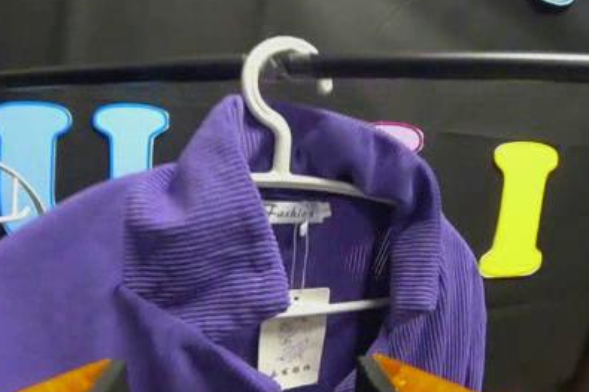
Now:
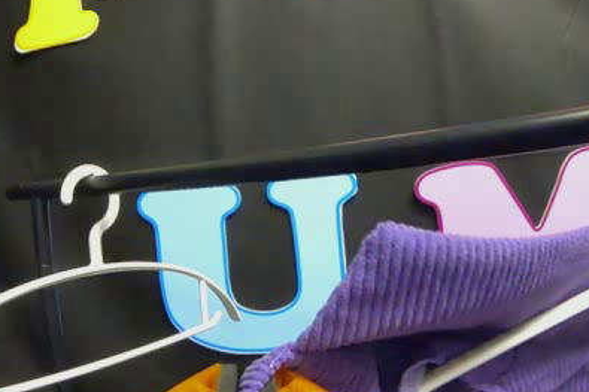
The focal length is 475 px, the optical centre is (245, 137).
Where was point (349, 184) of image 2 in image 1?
[162, 119]
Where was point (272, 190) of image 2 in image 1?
[98, 117]
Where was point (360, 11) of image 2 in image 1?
out of view
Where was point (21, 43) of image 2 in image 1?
out of view
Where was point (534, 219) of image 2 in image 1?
hidden
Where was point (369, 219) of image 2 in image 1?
[170, 152]
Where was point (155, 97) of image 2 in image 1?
[15, 31]
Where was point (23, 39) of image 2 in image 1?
out of view
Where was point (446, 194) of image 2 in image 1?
hidden
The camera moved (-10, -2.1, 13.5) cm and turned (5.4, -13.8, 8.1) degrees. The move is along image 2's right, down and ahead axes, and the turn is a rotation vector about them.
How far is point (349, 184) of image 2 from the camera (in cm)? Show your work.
Match in image 1: (162, 119)
Lens distortion: too large to triangulate
Depth: about 65.1 cm
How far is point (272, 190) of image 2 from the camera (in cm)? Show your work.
Match in image 1: (98, 117)
Lens distortion: too large to triangulate
Depth: about 66.6 cm
